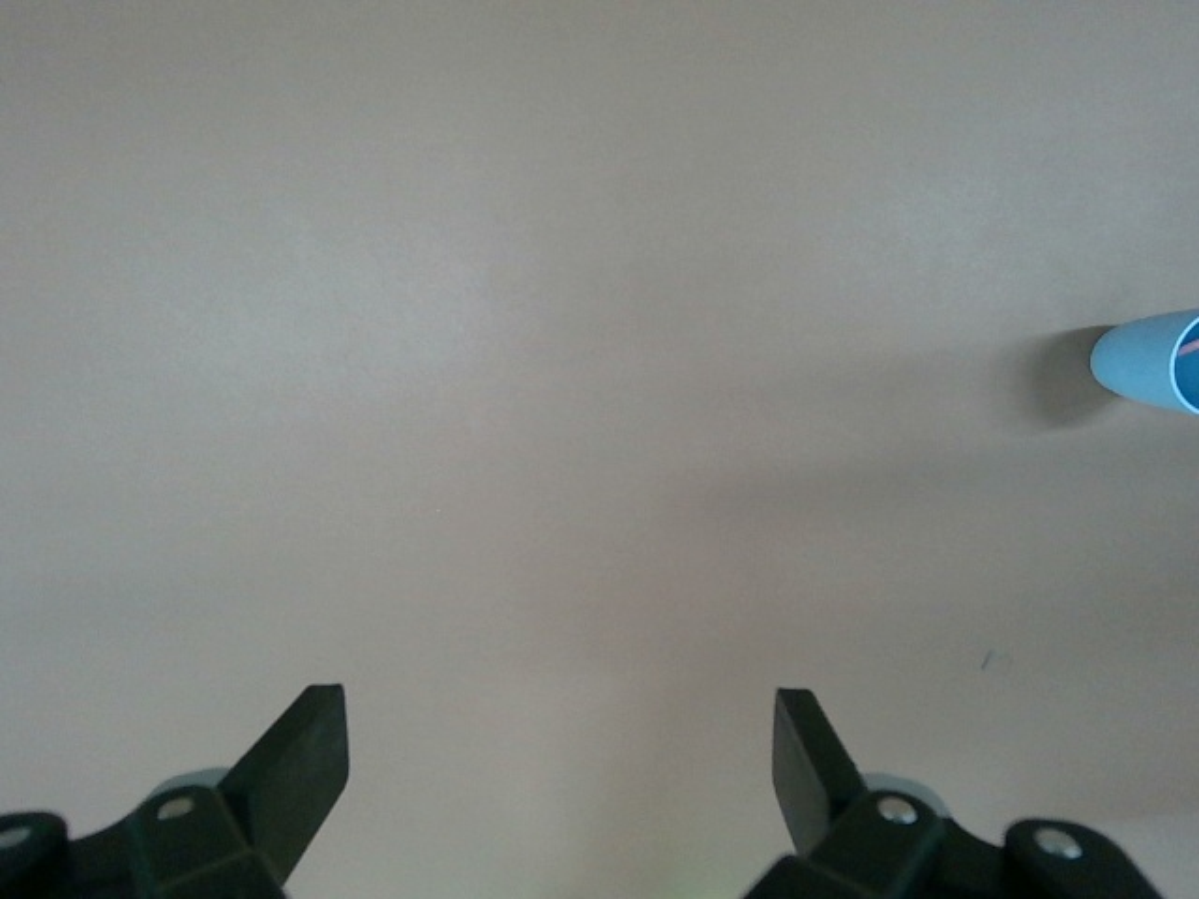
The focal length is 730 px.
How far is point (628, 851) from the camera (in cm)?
66.4
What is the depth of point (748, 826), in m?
0.660
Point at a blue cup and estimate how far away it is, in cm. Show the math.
Pixel: (1147, 360)
Endpoints: (1144, 319), (1144, 401)
Size in pixels = 401 − 319 = 82 px
True size ≈ 6.3 cm
Distance = focal length × true size / size in pixels = 730 × 6.3 / 82 = 56.1 cm
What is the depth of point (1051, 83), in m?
0.561
